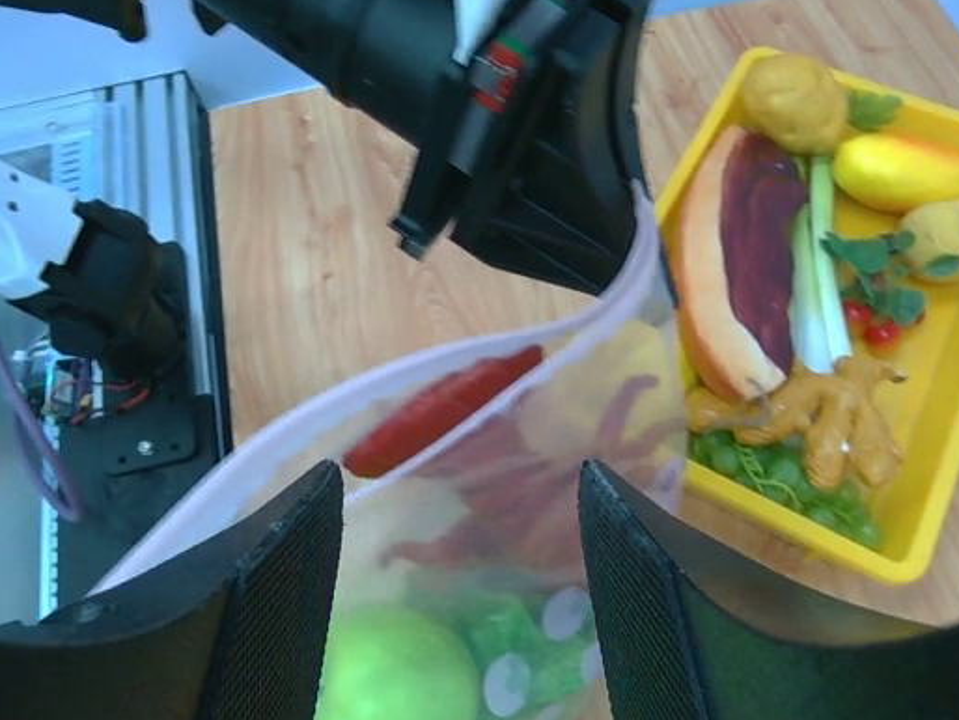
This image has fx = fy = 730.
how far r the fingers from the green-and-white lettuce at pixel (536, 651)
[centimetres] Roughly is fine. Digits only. 19
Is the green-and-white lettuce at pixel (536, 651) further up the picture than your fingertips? no
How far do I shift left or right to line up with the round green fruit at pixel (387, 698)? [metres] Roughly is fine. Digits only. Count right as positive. -0.03
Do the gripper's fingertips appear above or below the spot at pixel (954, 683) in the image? above
